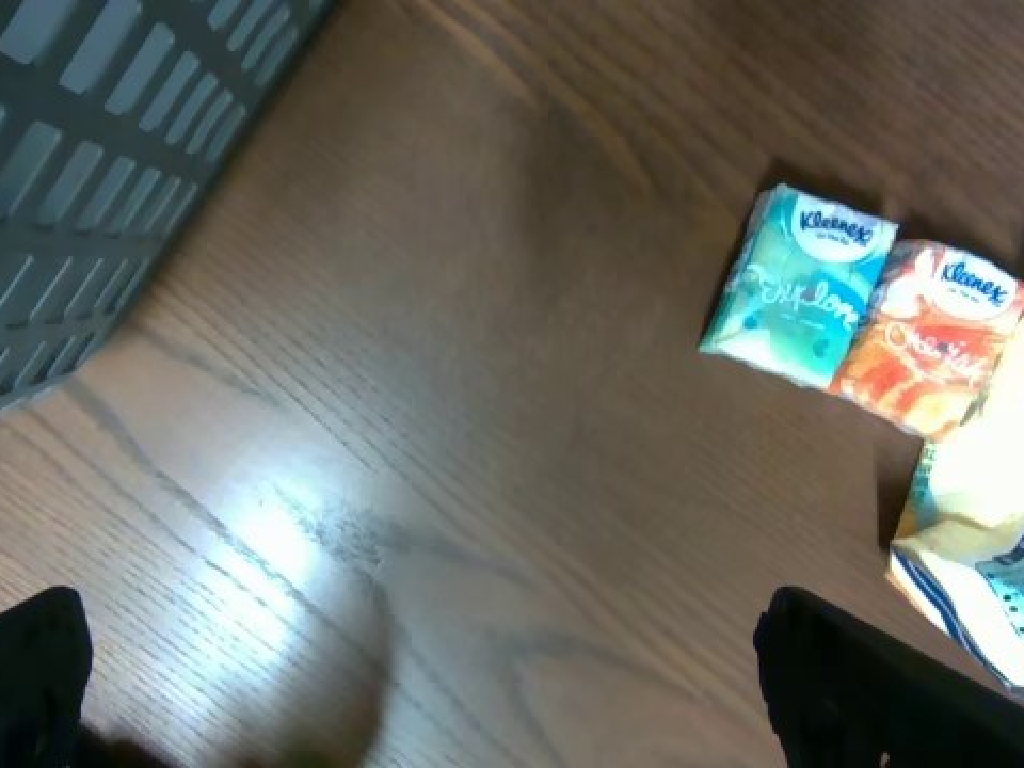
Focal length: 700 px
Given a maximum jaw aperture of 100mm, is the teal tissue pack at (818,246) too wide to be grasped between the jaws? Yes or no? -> No.
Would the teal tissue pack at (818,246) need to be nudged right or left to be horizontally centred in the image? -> Left.
